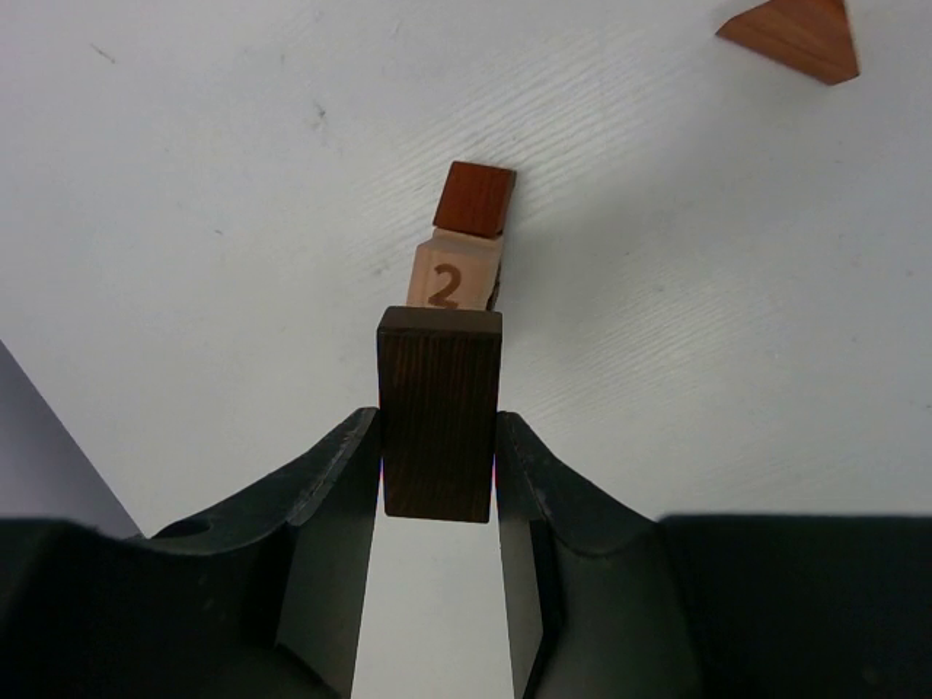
### Answer right or left: where is the wedge relative to the pale cube at (446, 277) in the photo?
right

### which way does the wedge need to move to get to the dark brown block at (439, 415)? left or right?
left

### Is the reddish cube at (476, 198) under 2 centimeters wide?
no

### Someone wants to drag the wedge to the reddish cube at (476, 198). Do they drag it right or left in the picture?
left

### Is the reddish cube at (476, 198) a place that the dark brown block at (439, 415) reaches by moving closer to the camera or farther from the camera?
farther

### Should the dark brown block at (439, 415) go down or up in the frame in order to reach the pale cube at (446, 277)?
up

### Going by the picture alone, is the pale cube at (446, 277) up or down from the wedge? One word.
down

### With respect to the pale cube at (446, 277), where is the dark brown block at (439, 415) in depth from the camera: farther or closer?
closer

